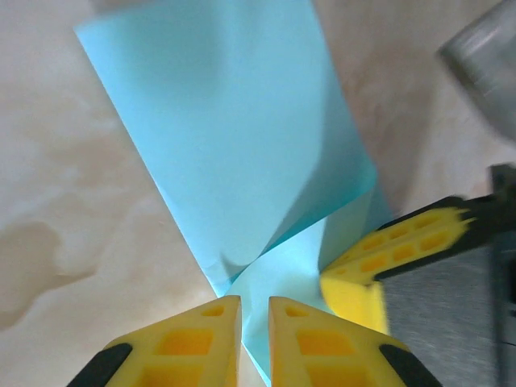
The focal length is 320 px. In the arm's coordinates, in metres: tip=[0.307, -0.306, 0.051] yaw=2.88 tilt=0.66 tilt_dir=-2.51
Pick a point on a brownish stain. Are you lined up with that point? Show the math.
Brownish stain: pixel (29, 245)
Going straight down, the gripper lands at: (215, 285)
Offset right in the picture ≈ -0.064 m
Offset up in the picture ≈ 0.018 m
Picture right, in the arm's axes = (cos(yaw), sin(yaw)) = (cos(2.88), sin(2.88)) = (-0.966, 0.259)
Picture up, in the arm's axes = (-sin(yaw), cos(yaw)) = (-0.259, -0.966)
Move = offset right × picture right + offset up × picture up = -0.064 × (-0.966, 0.259) + 0.018 × (-0.259, -0.966) = (0.057, -0.034) m
Goal = tip + move = (0.307, -0.306) + (0.057, -0.034) = (0.364, -0.340) m
Distance to move = √(0.057² + (-0.034)²) = 0.066 m
Lined up (within 0.02 m)? 0.066 ≥ 0.02, so no
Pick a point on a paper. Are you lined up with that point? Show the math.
Paper: pixel (222, 88)
Going straight down, the gripper lands at: (215, 285)
Offset right in the picture ≈ 0.000 m
Offset up in the picture ≈ 0.080 m
Picture right, in the arm's axes = (cos(yaw), sin(yaw)) = (cos(2.88), sin(2.88)) = (-0.966, 0.259)
Picture up, in the arm's axes = (-sin(yaw), cos(yaw)) = (-0.259, -0.966)
Move = offset right × picture right + offset up × picture up = 0.000 × (-0.966, 0.259) + 0.080 × (-0.259, -0.966) = (-0.021, -0.077) m
Goal = tip + move = (0.307, -0.306) + (-0.021, -0.077) = (0.286, -0.383) m
Distance to move = √((-0.021)² + (-0.077)²) = 0.080 m
Lined up (within 0.02 m)? 0.080 ≥ 0.02, so no
